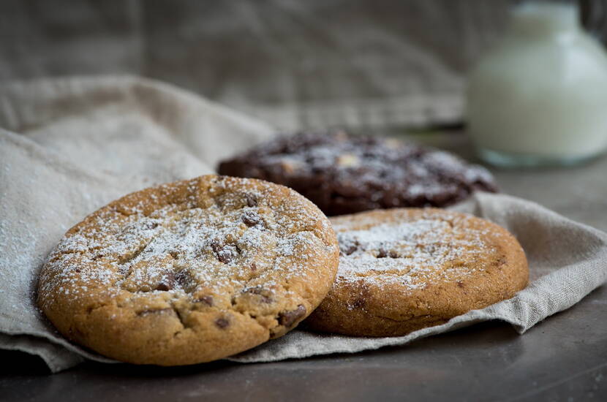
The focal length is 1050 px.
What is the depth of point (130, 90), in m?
0.438
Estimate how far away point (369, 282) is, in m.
0.264
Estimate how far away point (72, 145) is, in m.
0.351
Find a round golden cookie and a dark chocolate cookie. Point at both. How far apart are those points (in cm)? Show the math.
Round golden cookie: pixel (189, 270), depth ≈ 25.6 cm
Dark chocolate cookie: pixel (361, 171), depth ≈ 36.8 cm
Gap across the image ≈ 5.5 cm
Depth gap = 36.8 - 25.6 = 11.2 cm
Straight-line distance = sqrt(gap across the image^2 + depth gap^2) = sqrt(5.5^2 + 11.2^2) = 12.5 cm
